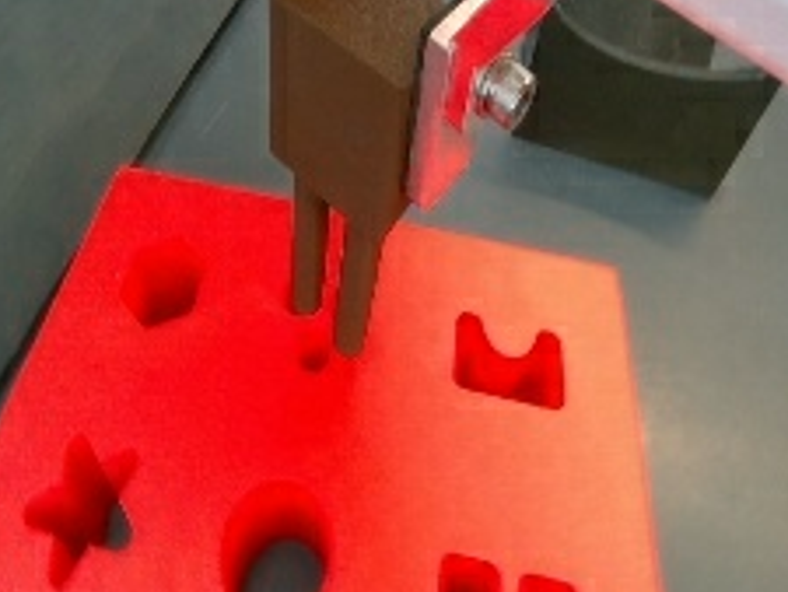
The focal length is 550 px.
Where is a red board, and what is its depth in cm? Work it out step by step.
Location: (460, 499)
Edges: (1, 416), (635, 416)
Size in the image = 635 - 1 = 634 px
True size ~ 23.4 cm
Depth = focal length * true size / size in the image = 550 * 23.4 / 634 = 20.3 cm
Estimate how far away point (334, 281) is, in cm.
23.2
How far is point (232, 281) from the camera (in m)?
0.230
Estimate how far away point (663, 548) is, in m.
0.227
